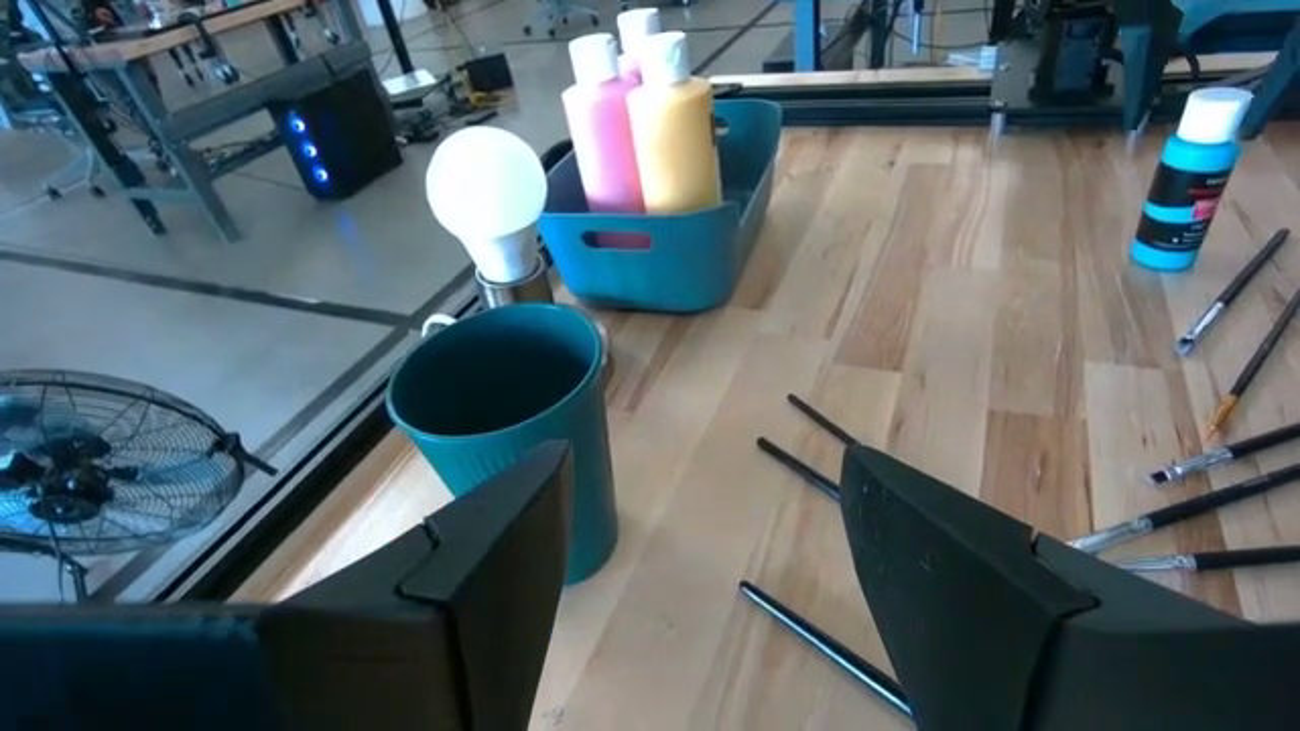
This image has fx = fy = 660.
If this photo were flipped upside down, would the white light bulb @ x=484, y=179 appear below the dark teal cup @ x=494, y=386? Yes
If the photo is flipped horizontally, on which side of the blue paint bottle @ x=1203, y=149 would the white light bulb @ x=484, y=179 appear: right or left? Right
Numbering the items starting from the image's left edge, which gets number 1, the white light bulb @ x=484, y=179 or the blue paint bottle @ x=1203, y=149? The white light bulb
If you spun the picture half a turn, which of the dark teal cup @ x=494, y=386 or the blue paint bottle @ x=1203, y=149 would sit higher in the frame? The dark teal cup
